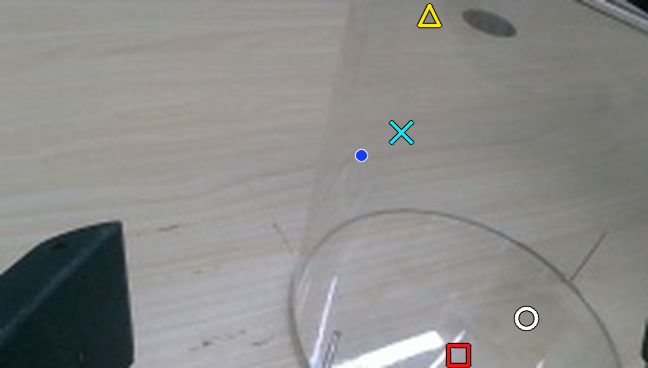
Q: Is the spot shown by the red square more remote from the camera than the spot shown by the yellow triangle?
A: Yes.
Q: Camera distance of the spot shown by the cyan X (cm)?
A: 13.8
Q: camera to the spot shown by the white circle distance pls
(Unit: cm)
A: 14.5
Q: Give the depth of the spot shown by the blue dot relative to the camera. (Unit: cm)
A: 15.0
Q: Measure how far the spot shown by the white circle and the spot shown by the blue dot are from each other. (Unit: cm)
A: 5.5
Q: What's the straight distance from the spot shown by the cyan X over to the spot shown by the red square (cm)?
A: 6.3
